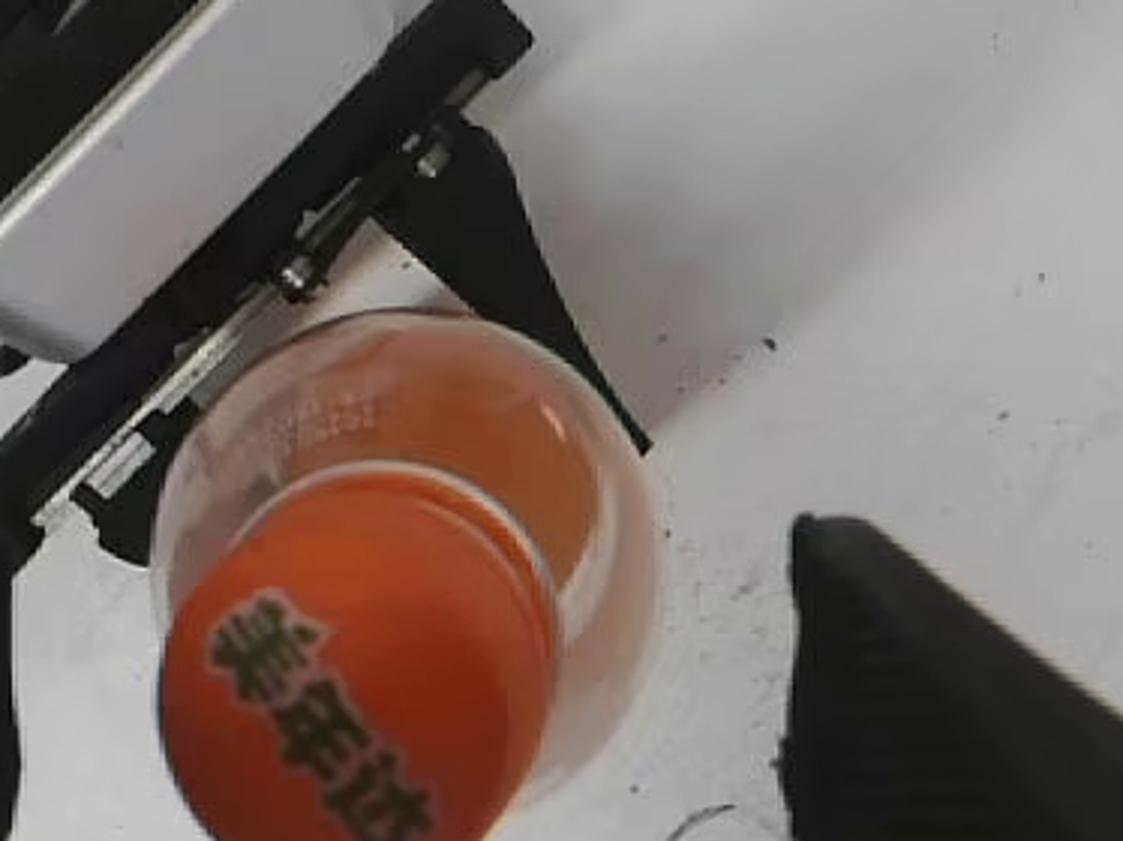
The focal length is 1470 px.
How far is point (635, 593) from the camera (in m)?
0.174
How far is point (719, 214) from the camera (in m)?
0.346
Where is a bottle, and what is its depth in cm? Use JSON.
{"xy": [406, 542], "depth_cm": 11.7}
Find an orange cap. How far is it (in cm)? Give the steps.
Location: (361, 662)
Edges: (215, 837), (516, 535)
Size in the image = √((516 - 215)² + (837 - 535)²) = 426 px
Real size ≈ 3.4 cm
Depth = focal length · real size / size in the image = 1470 · 3.4 / 426 = 11.7 cm
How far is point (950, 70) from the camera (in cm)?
34.2
